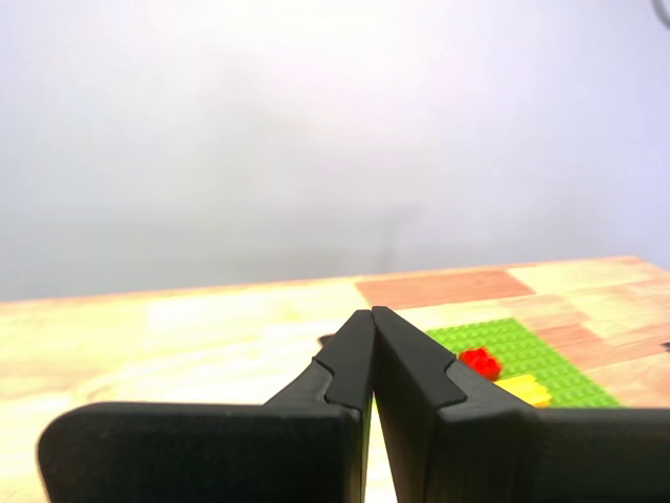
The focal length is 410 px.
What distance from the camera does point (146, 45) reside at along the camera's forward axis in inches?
32.06

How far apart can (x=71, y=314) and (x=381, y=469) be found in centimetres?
35.5

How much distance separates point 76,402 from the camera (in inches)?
13.28

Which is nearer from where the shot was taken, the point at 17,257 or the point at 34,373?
the point at 34,373

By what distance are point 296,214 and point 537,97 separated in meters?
0.797

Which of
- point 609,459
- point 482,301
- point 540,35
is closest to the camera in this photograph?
point 609,459

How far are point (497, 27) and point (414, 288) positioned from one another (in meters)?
0.868

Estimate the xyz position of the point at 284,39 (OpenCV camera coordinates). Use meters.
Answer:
(-0.106, -0.467, 0.905)

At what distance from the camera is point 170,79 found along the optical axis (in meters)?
0.855

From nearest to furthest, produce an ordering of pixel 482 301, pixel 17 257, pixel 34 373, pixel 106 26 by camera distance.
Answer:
1. pixel 34 373
2. pixel 482 301
3. pixel 106 26
4. pixel 17 257

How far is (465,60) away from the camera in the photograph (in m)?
1.084

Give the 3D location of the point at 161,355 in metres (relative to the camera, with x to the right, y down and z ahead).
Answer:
(-0.166, 0.103, 0.401)

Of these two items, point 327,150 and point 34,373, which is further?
point 327,150

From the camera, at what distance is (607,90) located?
1286 mm

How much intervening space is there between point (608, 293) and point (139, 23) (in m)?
0.982

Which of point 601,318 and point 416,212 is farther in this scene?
point 416,212

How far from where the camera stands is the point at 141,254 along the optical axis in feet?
3.236

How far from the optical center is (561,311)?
0.588 meters

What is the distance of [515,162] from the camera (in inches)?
50.63

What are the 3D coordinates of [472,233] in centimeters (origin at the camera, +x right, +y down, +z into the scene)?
(46.1, -5.7, 134.8)

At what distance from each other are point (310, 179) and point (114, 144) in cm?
45.4

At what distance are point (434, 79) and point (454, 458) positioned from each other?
1.157 m

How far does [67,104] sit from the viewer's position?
0.807 m
